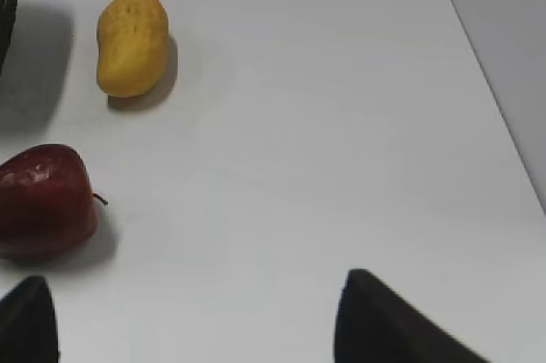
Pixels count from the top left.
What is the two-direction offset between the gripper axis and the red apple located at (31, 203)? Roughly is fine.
left by 10 cm, down by 7 cm
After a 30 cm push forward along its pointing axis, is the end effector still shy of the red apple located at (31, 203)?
no
